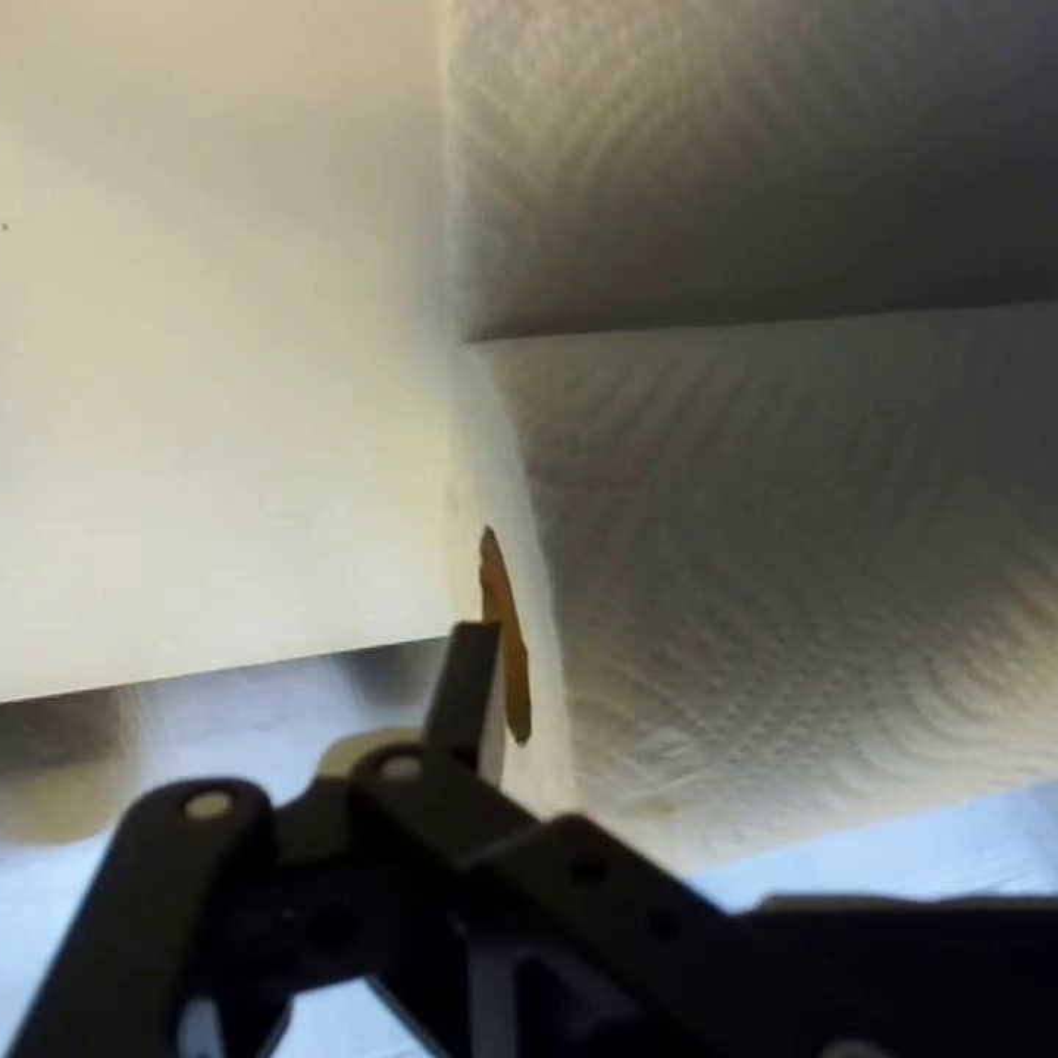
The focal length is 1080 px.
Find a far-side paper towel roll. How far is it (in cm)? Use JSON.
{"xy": [826, 512], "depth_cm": 19.7}
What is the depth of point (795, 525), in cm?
19.5
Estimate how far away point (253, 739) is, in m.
0.29
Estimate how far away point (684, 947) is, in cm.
8.2
